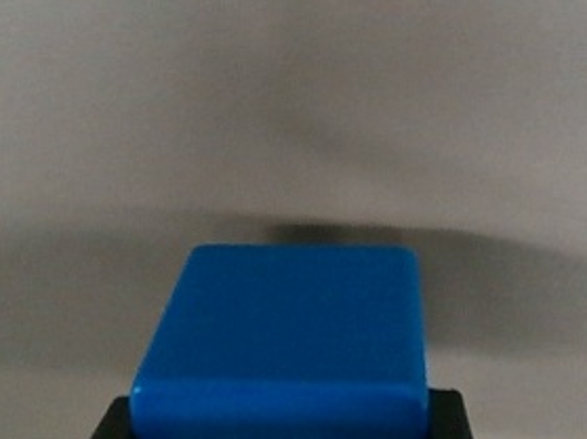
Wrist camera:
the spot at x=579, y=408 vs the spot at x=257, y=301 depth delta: 0.046 metres
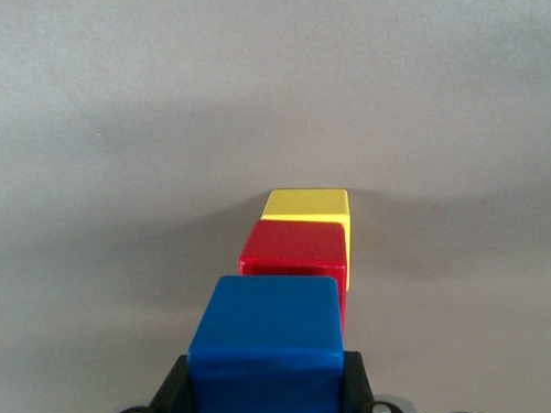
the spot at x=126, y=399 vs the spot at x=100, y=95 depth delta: 0.086 metres
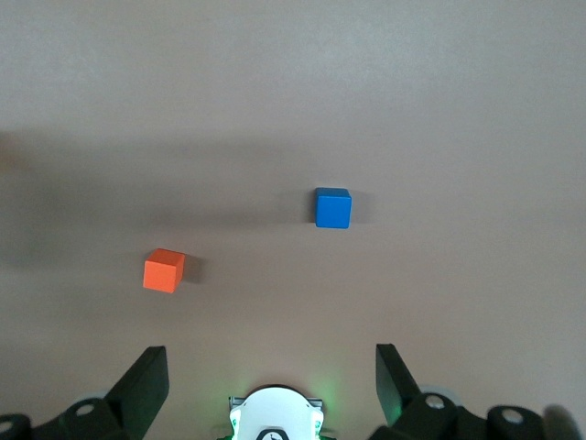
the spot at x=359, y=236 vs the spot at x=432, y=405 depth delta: 0.481 metres
